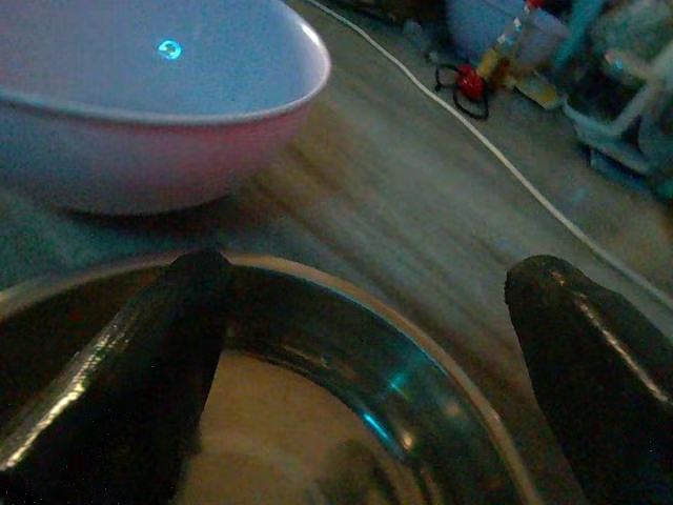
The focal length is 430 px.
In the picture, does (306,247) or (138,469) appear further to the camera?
(306,247)

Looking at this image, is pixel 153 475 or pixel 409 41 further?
pixel 409 41

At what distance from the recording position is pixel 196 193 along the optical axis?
139 mm

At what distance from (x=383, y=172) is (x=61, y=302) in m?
0.18

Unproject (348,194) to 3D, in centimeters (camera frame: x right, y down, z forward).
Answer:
(0.6, -2.8, 22.4)

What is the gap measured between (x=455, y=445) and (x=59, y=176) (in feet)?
0.44

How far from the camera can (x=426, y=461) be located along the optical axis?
126 millimetres

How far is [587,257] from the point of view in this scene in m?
0.26

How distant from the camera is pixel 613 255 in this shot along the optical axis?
0.28 m

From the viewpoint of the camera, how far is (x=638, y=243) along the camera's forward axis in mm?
301

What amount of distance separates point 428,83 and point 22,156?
346 millimetres

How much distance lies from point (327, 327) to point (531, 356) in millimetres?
68

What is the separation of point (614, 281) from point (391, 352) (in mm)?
188

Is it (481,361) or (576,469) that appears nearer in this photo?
(576,469)

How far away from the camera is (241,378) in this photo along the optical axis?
5.08 inches

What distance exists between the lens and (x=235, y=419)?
121mm

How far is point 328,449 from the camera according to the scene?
12.4 centimetres

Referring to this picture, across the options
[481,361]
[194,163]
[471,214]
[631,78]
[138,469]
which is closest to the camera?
[138,469]

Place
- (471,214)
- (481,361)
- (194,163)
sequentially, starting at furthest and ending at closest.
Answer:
(471,214) → (481,361) → (194,163)

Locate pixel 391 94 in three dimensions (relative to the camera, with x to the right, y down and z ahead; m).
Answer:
(0.044, -0.122, 0.341)

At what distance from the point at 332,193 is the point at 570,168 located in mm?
248

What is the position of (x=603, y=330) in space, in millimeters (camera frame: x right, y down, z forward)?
(42, 13, 67)

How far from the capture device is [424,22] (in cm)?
47.6
